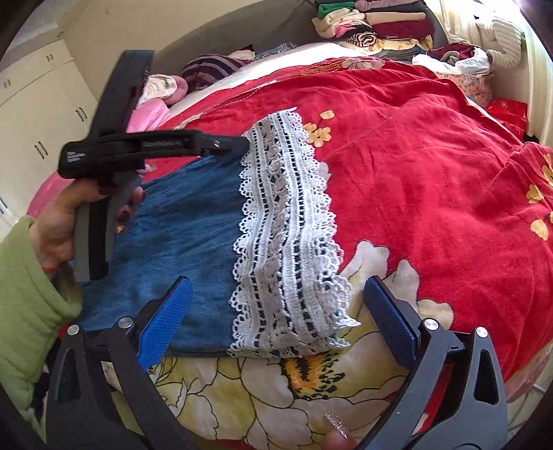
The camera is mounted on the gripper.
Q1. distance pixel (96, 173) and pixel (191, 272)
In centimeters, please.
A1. ~10.5 cm

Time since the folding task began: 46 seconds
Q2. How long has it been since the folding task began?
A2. 46 seconds.

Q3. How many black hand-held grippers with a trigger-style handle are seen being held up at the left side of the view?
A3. There is one.

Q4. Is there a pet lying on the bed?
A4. No, there is no pet on the bed.

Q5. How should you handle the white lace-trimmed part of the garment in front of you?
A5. Grip it gently and avoid snagging or pulling the lace, since it could tear.

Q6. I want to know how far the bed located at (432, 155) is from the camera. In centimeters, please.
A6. ~14.0 cm

